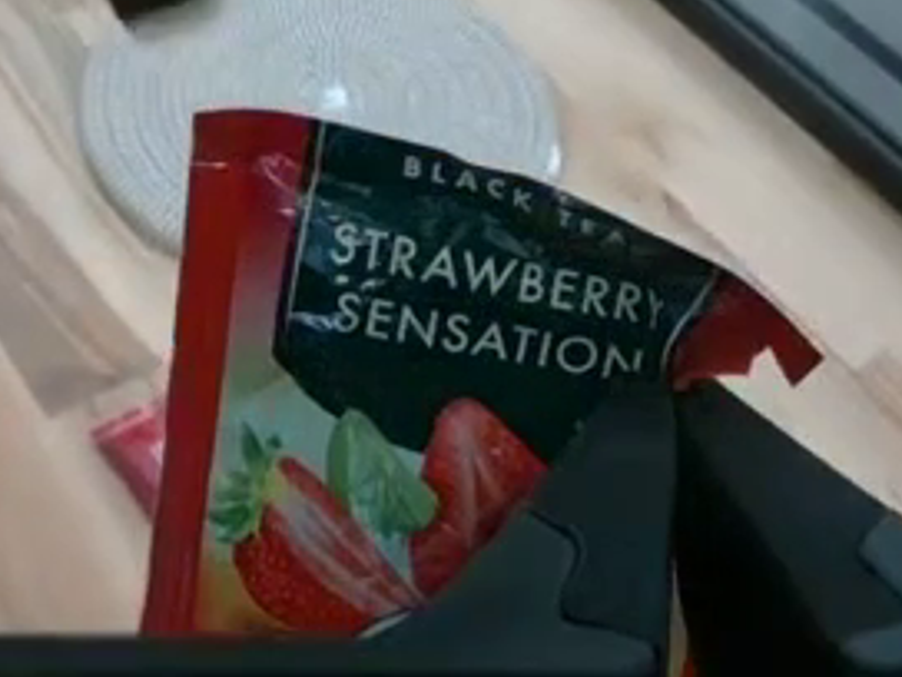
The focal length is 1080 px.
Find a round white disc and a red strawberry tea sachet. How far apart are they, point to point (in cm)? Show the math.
Round white disc: pixel (333, 91), depth ≈ 45.9 cm
Red strawberry tea sachet: pixel (389, 393), depth ≈ 10.3 cm
Offset across the image ≈ 11.0 cm
Depth offset = 45.9 - 10.3 = 35.6 cm
Total distance = √(offset across the image² + depth offset²) = √(11.0² + 35.6²) = 37.3 cm
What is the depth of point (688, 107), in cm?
52.1
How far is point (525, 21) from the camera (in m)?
0.536
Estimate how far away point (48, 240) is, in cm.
38.4
